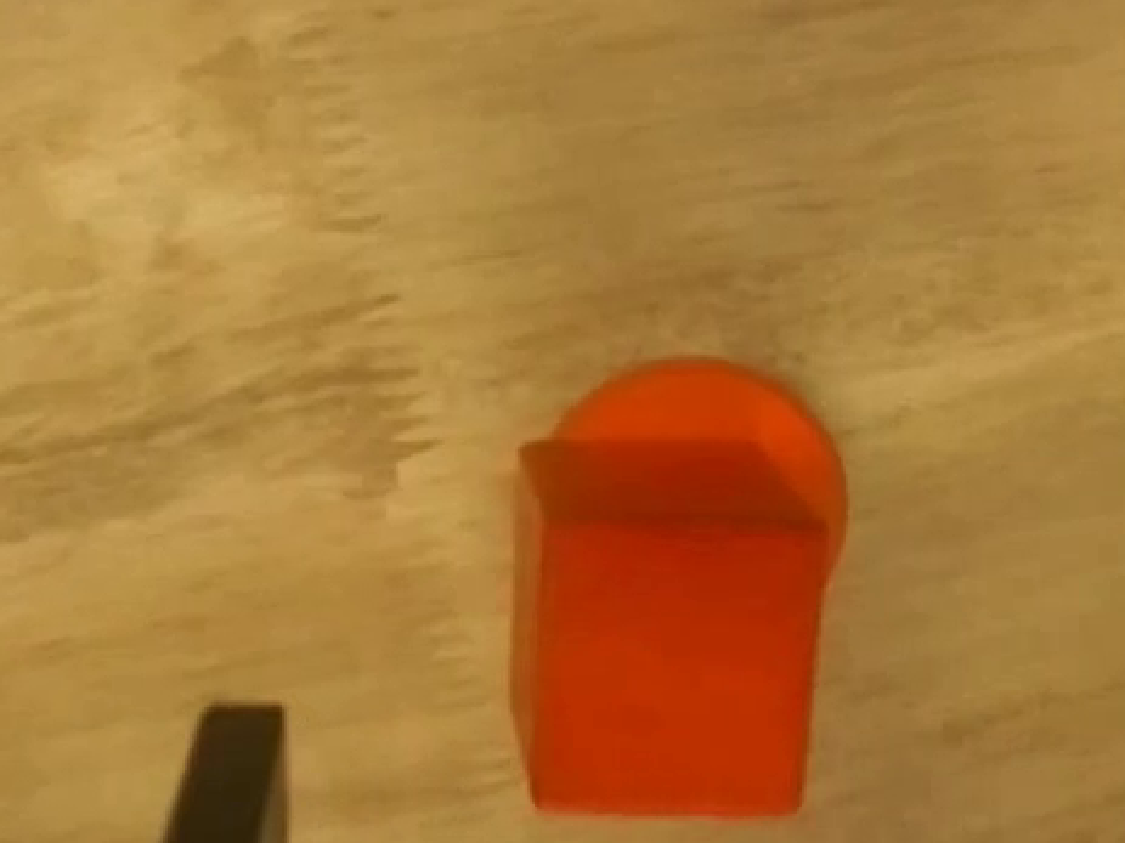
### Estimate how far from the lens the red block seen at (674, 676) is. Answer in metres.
0.178

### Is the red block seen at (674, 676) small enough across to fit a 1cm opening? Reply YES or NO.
NO

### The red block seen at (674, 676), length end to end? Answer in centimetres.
4.2

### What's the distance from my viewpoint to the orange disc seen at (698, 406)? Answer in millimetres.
207

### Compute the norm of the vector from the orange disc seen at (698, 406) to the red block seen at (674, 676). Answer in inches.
1.6

